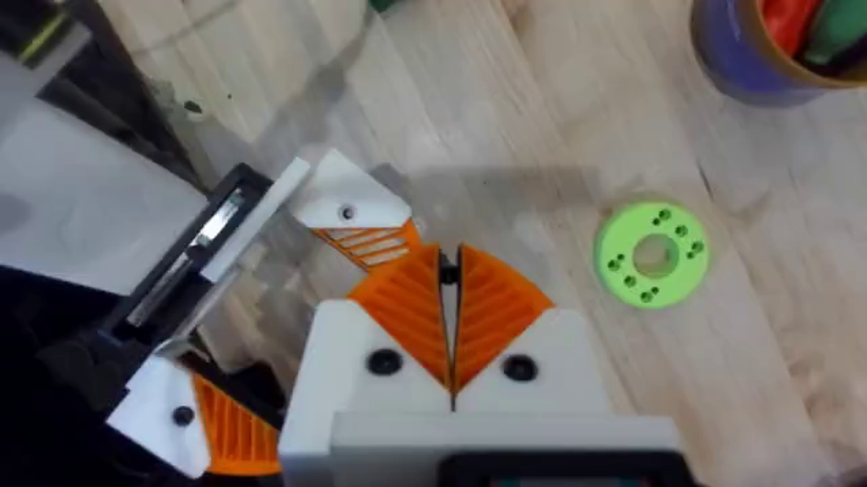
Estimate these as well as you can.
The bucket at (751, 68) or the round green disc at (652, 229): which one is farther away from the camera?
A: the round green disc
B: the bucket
A
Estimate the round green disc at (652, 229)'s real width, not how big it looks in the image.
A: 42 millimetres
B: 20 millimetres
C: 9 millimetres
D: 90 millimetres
D
